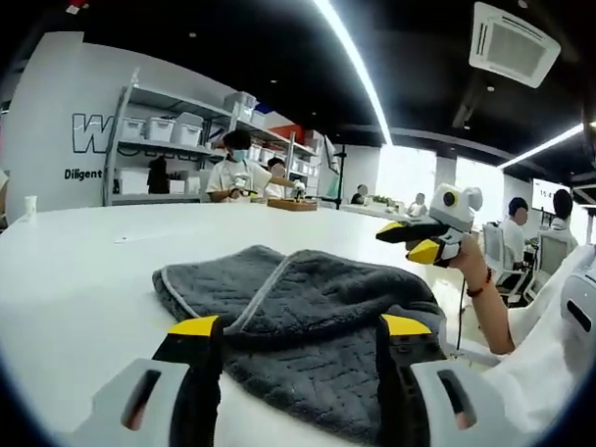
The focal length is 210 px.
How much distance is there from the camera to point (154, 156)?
211.6 cm

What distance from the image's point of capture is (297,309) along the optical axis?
181 millimetres

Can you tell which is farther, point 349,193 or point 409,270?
point 349,193

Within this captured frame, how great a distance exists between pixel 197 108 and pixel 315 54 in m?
1.681

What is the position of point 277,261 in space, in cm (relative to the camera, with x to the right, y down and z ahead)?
(-3.4, 6.4, 34.6)

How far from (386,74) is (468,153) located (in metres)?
3.861

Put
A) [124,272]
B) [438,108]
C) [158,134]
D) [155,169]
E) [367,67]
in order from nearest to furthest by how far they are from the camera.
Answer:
[124,272] → [158,134] → [155,169] → [367,67] → [438,108]

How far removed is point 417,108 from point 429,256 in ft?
13.963

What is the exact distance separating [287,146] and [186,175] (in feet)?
7.204

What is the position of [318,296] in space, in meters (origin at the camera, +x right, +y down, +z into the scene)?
(0.022, 0.079, 0.215)

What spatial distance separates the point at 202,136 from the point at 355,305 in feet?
10.498

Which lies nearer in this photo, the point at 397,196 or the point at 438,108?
the point at 438,108

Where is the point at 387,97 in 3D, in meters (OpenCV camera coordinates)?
(1.642, -2.310, 3.033)

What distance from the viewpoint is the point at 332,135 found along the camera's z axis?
5.468 meters

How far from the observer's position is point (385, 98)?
3091mm

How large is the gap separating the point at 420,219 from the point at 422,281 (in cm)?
12.0

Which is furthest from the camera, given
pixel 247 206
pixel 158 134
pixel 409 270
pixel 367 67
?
pixel 367 67

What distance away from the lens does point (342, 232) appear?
794 mm

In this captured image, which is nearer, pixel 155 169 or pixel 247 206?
pixel 247 206

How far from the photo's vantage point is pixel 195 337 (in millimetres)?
73

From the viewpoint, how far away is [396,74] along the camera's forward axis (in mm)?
2254

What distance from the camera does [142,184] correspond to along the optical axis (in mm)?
1786

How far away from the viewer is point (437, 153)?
15.713ft
